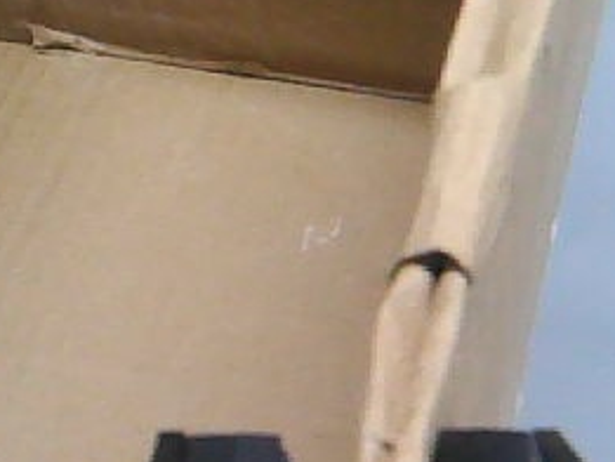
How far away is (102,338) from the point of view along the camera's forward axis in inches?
12.74

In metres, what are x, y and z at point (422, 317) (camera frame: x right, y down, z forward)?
(0.010, 0.007, 0.097)

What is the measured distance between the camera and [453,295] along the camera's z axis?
9.7 centimetres

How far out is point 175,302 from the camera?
1.074ft

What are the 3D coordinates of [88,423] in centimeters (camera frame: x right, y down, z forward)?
(-5.7, 5.0, 30.9)

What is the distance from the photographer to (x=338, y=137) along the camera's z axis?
0.351m

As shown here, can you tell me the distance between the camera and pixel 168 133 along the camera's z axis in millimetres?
358

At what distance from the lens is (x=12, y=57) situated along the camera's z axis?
379 mm

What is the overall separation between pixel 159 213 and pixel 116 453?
7.5 cm

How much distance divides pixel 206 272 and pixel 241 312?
1.7 centimetres

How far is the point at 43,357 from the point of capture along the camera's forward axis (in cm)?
32.2

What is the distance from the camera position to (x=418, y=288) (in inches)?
3.86

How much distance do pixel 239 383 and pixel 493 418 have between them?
135mm

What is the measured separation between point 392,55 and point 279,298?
7.9 cm

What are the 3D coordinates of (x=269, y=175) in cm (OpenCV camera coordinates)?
(-1.1, -1.7, 34.6)

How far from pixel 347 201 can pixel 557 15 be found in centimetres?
22.8

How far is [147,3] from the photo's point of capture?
34.8 centimetres

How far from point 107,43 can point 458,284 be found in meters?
0.291
